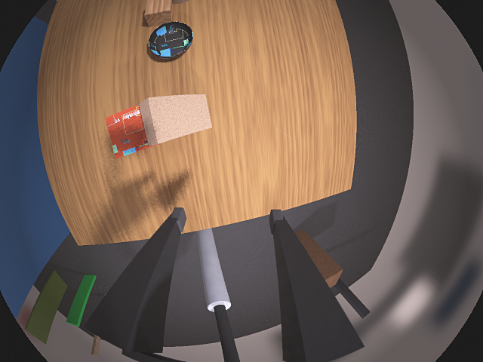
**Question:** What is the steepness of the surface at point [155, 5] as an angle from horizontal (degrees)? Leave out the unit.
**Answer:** 0

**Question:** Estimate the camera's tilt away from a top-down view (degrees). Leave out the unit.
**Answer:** 25

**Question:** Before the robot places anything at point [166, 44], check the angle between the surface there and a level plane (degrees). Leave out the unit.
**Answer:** 0

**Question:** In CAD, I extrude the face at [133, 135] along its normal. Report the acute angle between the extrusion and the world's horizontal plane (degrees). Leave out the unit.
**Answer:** 90

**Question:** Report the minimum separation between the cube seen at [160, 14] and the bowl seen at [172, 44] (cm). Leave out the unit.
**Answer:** 2.0

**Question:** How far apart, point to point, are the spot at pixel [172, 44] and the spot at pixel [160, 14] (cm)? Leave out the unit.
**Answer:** 7.3

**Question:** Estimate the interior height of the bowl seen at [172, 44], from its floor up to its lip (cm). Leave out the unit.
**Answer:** 2.8

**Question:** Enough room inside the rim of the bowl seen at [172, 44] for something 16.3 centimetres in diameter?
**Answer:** nope

